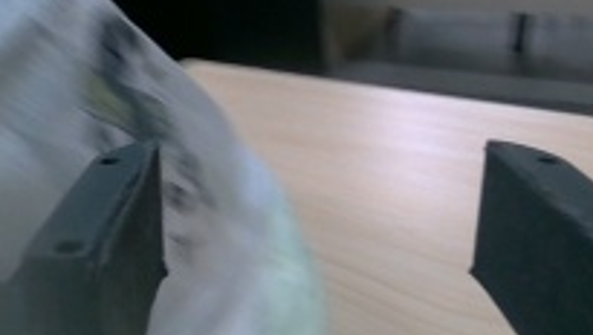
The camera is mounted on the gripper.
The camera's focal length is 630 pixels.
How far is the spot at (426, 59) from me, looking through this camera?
Depth: 2.083m.
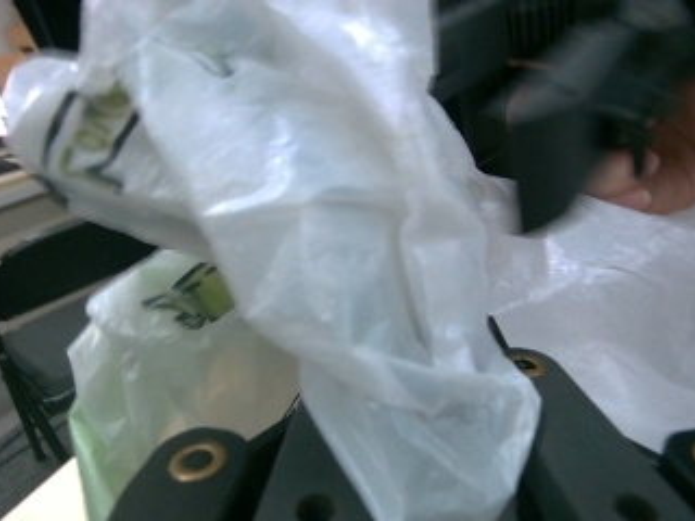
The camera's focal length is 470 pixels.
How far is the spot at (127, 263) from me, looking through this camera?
Depth: 1.127m.
